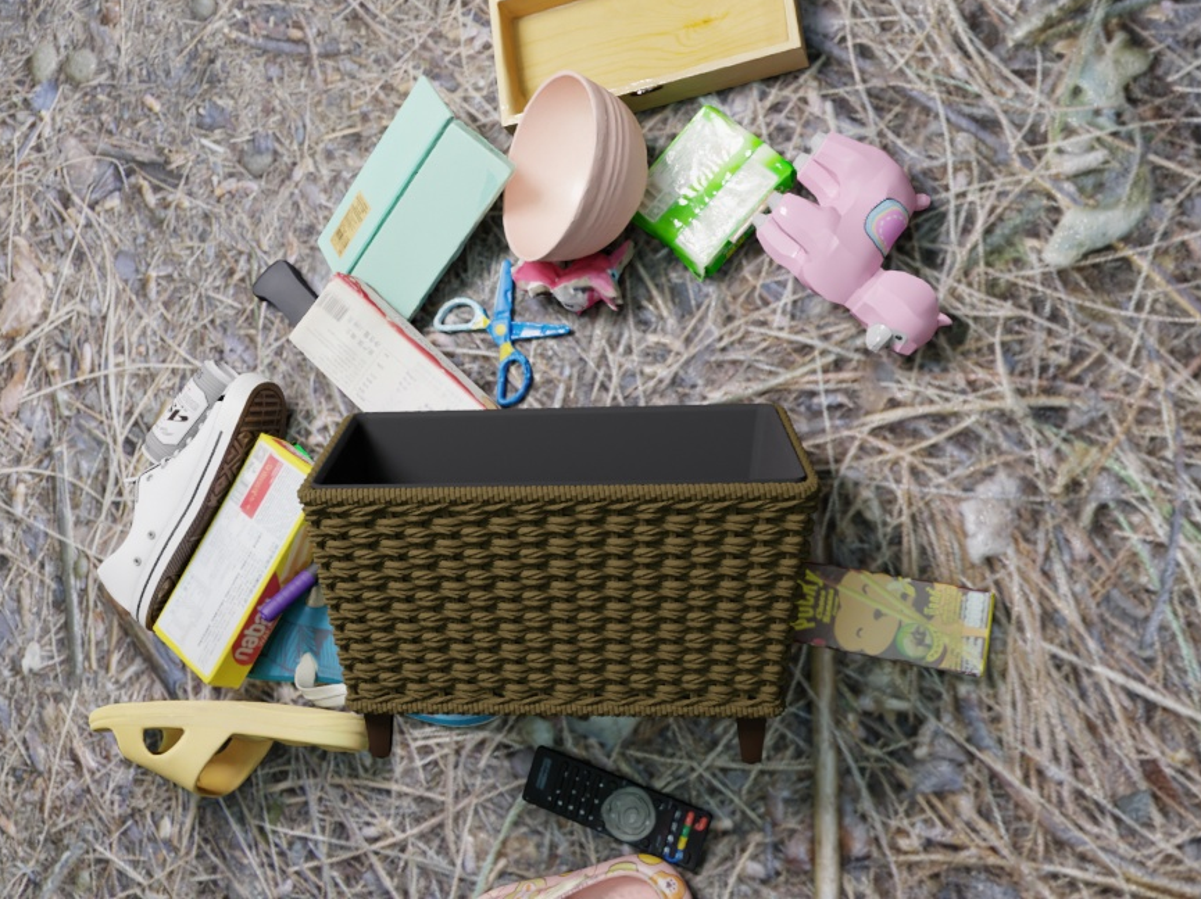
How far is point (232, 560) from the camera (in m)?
1.070
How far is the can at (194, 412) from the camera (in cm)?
117.4
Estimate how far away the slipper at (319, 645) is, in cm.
106.4
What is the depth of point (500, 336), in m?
1.070
